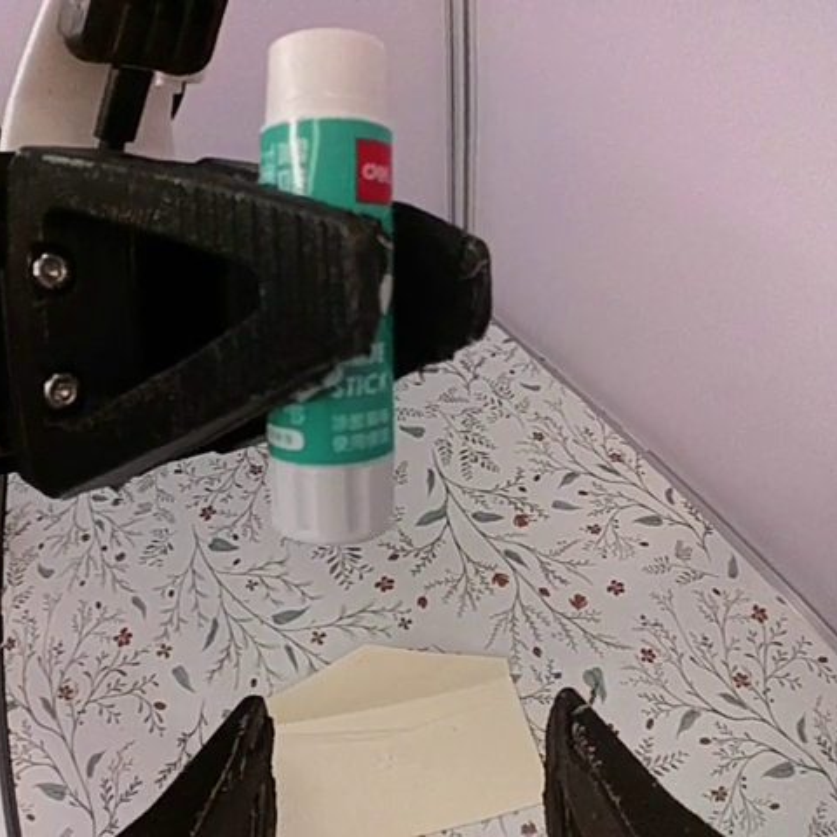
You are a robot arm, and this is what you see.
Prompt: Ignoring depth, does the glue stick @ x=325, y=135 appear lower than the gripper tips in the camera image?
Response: No.

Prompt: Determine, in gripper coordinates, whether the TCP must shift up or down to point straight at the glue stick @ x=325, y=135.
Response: You'd move up.

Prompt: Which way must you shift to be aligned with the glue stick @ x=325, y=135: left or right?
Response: I'd say left.

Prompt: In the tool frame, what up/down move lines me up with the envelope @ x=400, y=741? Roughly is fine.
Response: You'd move 31 cm down.

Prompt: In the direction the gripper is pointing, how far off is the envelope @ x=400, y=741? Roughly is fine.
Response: Looks like 20 cm.

